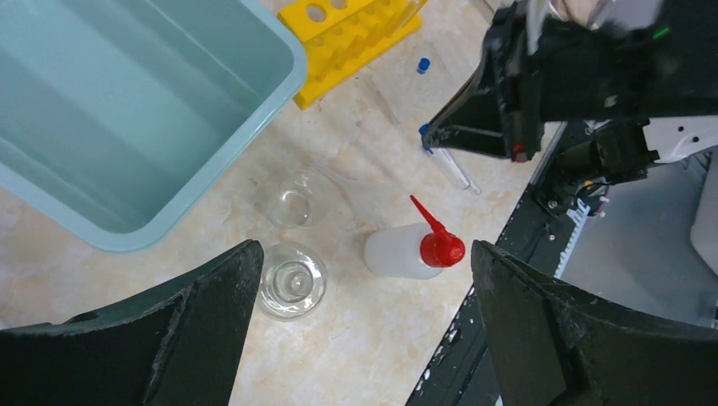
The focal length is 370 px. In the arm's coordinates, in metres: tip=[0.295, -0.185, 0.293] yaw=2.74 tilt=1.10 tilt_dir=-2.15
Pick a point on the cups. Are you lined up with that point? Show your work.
Cups: at (292, 281)
Going straight down, the gripper lands at: (284, 266)
Error right in the picture ≈ 0.009 m
Error up in the picture ≈ -0.014 m
Picture right, in the arm's axes = (cos(yaw), sin(yaw)) = (cos(2.74), sin(2.74)) = (-0.920, 0.391)
Picture up, in the arm's axes = (-sin(yaw), cos(yaw)) = (-0.391, -0.920)
Move = error right × picture right + error up × picture up = 0.009 × (-0.920, 0.391) + (-0.014) × (-0.391, -0.920) = (-0.003, 0.016) m
Target = tip + move = (0.295, -0.185) + (-0.003, 0.016) = (0.292, -0.169) m
Distance to move = √((-0.003)² + 0.016²) = 0.016 m
Lined up (within 0.02 m)? 0.016 < 0.02, so yes
